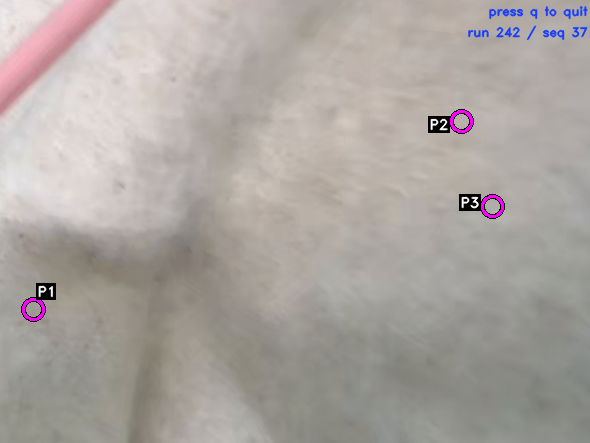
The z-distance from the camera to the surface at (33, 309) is 13.1 cm.
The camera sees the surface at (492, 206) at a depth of 12.5 cm.
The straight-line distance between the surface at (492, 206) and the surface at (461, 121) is 1.6 cm.
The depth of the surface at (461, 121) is 12.3 cm.
